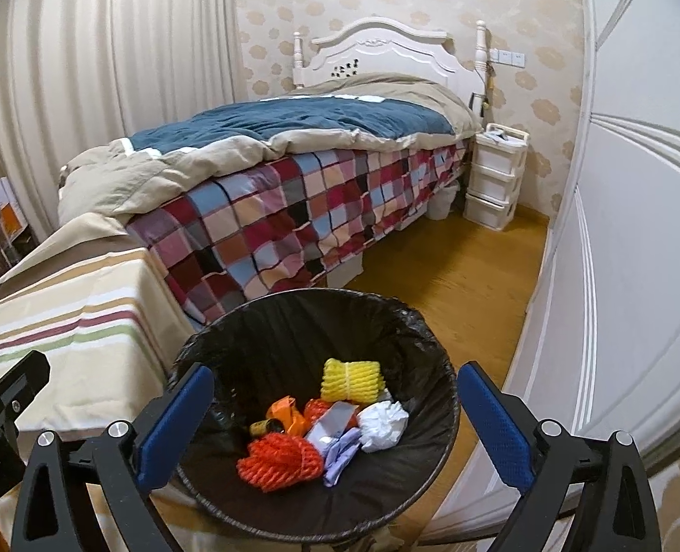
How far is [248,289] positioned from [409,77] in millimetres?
1619

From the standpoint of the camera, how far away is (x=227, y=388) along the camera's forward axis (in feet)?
0.990

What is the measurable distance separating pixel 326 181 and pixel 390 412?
0.602 m

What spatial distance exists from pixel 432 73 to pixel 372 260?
133.2 centimetres

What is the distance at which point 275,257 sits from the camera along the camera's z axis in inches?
26.97

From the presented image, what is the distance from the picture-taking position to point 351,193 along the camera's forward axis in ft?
2.760

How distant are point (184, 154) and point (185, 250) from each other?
0.593ft

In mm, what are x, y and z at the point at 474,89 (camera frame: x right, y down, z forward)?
(825, -1148, 1457)

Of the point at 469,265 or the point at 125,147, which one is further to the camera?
the point at 469,265

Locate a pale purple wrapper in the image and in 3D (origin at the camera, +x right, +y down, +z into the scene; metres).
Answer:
(343, 455), at (0.004, 0.188, 0.275)

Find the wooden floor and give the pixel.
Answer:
(472, 270)

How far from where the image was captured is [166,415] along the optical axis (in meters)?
0.070

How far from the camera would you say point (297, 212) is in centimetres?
70.0

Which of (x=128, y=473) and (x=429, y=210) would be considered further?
(x=429, y=210)

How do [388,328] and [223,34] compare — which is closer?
[388,328]

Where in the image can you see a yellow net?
[353,380]

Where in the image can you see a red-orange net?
[282,460]

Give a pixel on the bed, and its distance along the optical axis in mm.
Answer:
(287,202), 666 mm

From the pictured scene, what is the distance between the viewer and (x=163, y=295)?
0.320 meters

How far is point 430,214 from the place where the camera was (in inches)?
64.05

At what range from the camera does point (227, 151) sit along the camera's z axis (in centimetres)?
52.1

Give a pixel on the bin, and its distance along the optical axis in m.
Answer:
(423,332), 0.287 m

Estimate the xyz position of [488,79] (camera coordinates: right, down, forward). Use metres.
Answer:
(0.918, -1.219, 1.401)
